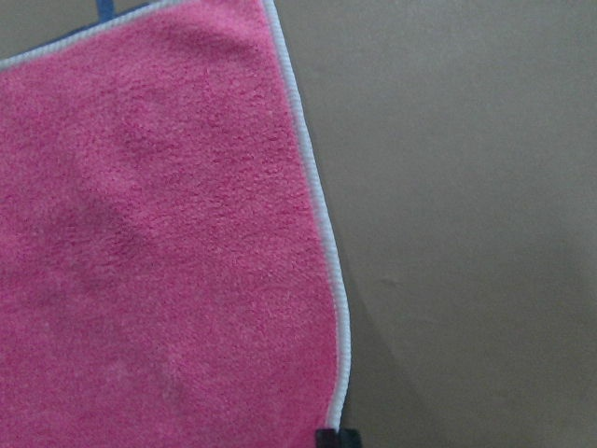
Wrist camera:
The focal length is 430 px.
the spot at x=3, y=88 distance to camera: 239 millimetres
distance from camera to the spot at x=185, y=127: 214 millimetres
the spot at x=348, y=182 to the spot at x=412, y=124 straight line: 39 millimetres
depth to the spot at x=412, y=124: 196 millimetres
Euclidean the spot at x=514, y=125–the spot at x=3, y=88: 265 millimetres
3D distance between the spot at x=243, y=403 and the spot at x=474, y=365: 101 millimetres
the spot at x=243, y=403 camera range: 193 millimetres
